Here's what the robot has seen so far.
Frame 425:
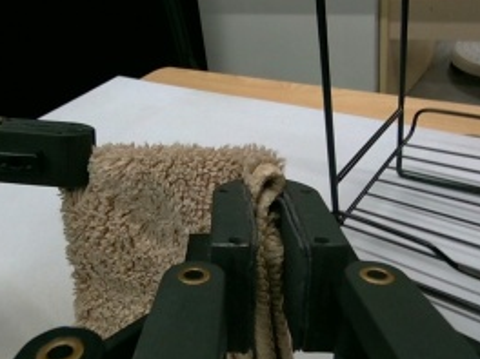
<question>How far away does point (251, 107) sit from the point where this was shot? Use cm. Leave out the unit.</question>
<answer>49.5</answer>
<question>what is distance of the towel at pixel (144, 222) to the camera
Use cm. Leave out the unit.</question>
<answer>14.9</answer>
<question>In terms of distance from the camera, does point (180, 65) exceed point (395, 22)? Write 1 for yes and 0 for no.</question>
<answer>1</answer>
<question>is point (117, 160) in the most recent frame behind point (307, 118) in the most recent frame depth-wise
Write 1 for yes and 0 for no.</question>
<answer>0</answer>
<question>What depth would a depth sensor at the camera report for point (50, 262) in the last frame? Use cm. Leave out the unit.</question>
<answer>32.7</answer>
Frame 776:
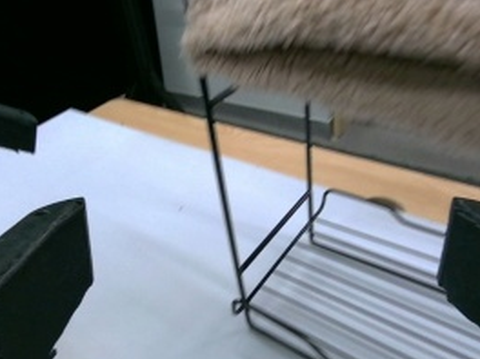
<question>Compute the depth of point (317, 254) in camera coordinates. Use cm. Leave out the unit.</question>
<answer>36.3</answer>
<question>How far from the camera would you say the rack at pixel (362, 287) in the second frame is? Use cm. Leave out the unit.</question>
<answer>32.8</answer>
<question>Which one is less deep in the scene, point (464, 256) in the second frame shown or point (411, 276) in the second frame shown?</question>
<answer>point (464, 256) in the second frame shown</answer>
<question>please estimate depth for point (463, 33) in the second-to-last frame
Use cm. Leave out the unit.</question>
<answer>127.5</answer>
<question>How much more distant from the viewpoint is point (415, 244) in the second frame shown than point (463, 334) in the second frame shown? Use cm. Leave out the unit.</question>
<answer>7.4</answer>
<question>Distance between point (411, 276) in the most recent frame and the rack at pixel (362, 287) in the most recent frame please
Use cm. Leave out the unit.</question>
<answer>4.3</answer>
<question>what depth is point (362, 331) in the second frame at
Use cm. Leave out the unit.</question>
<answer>29.7</answer>
